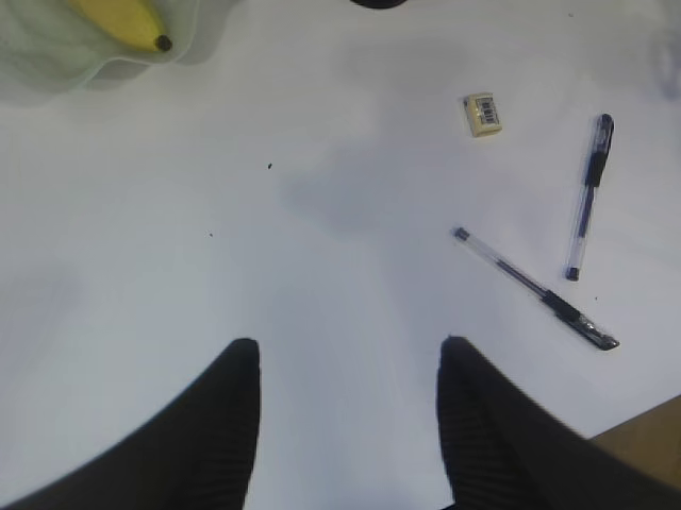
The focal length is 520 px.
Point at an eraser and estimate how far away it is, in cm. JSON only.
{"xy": [482, 115], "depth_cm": 41.8}
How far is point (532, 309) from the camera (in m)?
0.401
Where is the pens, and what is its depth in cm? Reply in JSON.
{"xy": [533, 287], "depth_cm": 40.4}
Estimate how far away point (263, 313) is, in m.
0.357
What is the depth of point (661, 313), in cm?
42.4
